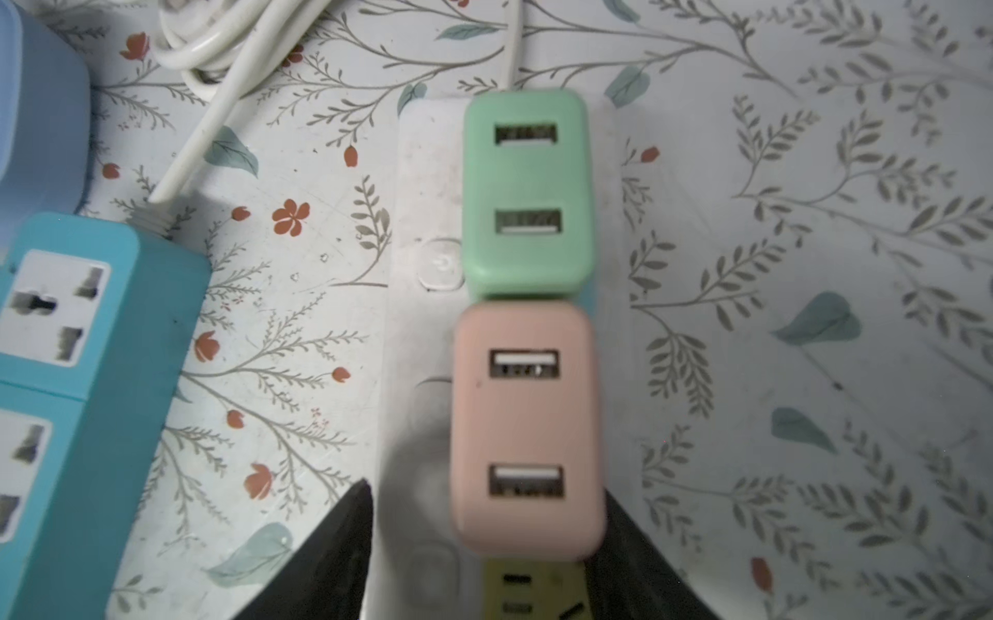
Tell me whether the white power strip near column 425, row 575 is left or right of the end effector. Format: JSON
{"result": "left"}
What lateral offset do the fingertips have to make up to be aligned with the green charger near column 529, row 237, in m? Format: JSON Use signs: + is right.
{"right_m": 0.010}
